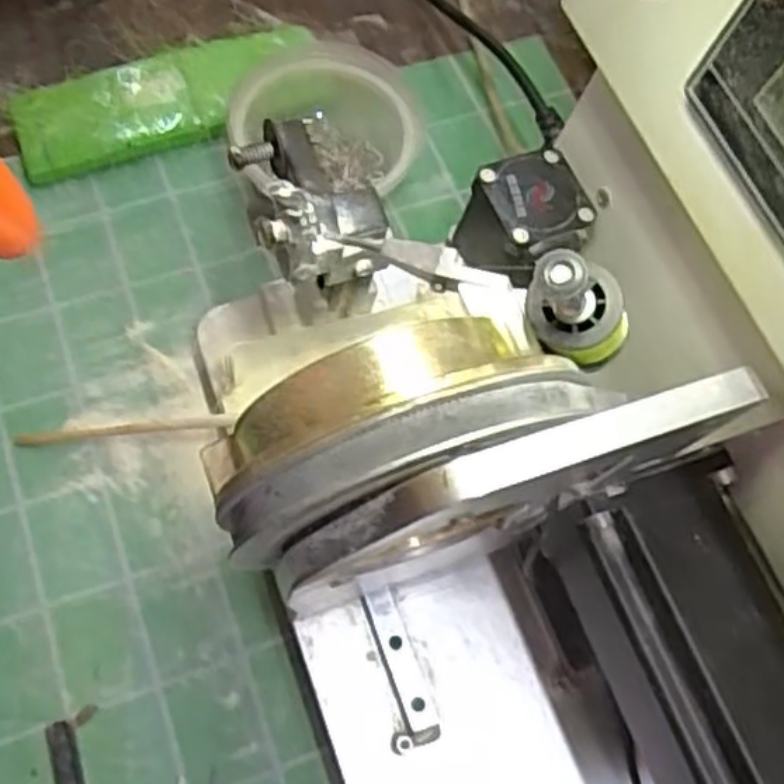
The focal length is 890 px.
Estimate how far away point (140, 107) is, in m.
0.521
